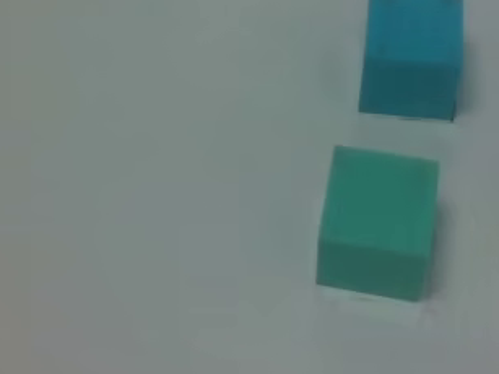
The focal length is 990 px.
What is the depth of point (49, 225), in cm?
40.2
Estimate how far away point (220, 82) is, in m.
0.447
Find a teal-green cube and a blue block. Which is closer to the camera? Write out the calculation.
Teal-green cube: at (381, 199), depth ≈ 36.4 cm
Blue block: at (413, 36), depth ≈ 40.8 cm
Comparison: 36.4 < 40.8
Closer to the camera: teal-green cube
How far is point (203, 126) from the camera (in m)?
0.432
